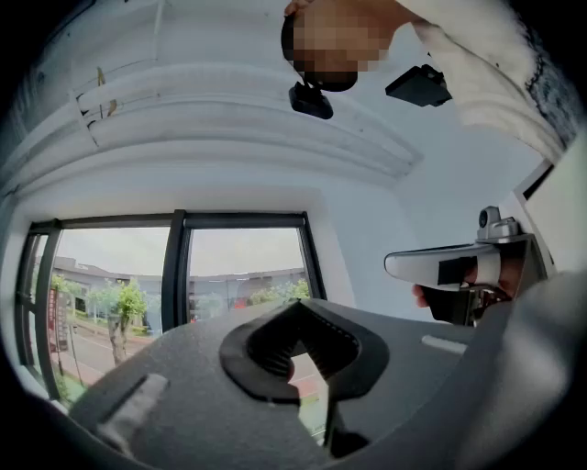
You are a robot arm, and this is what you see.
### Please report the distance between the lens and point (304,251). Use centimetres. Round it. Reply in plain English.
In camera coordinates, point (304,251) has a depth of 94 centimetres.

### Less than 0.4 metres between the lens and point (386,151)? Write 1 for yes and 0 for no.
0

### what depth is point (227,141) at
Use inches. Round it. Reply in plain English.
The distance from the camera to point (227,141) is 24 inches.

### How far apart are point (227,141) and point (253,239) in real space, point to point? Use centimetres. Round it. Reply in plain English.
The direct distance between point (227,141) and point (253,239) works out to 60 centimetres.

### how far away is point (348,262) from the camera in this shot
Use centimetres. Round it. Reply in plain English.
Point (348,262) has a depth from the camera of 67 centimetres.

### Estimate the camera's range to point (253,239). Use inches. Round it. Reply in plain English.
The z-distance from the camera to point (253,239) is 35 inches.

